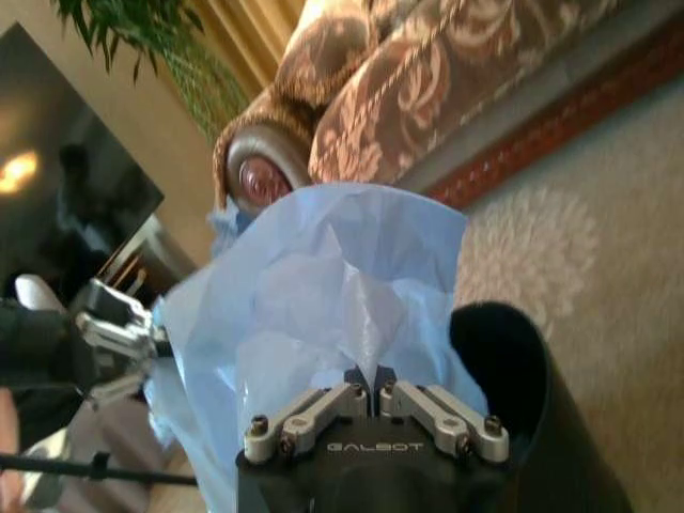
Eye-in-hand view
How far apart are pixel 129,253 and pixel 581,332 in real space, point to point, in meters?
2.296 m
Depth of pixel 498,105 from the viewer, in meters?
0.816 m
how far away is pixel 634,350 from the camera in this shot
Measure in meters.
0.545 m
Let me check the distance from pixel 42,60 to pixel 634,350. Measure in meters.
2.649 m
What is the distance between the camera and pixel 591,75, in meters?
0.750 m
